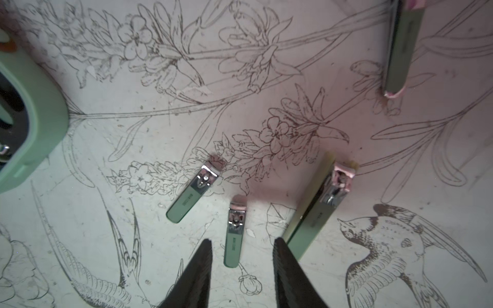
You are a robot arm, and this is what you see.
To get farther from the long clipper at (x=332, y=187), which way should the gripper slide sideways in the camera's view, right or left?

Left.

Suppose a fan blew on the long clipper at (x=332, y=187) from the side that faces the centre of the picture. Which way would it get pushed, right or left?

Right.

